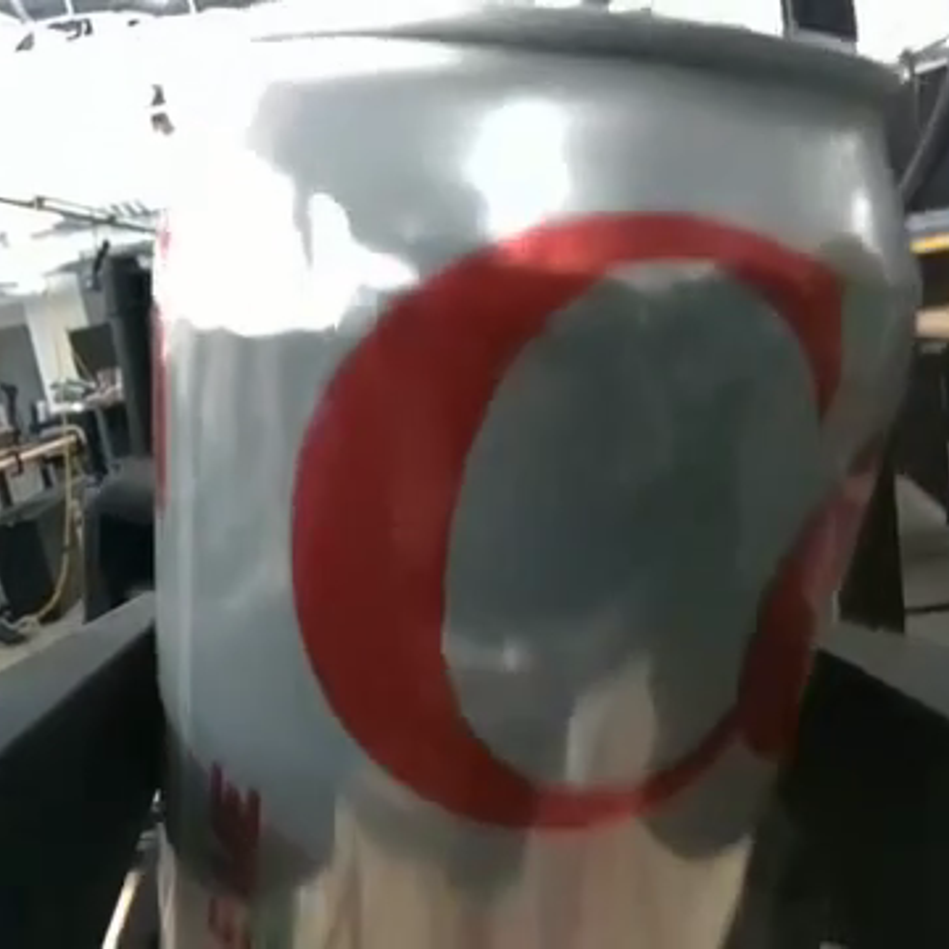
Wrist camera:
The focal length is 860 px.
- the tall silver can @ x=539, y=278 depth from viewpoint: 5.7 centimeters
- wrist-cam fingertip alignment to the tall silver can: right 0.0 centimeters / up 4.9 centimeters
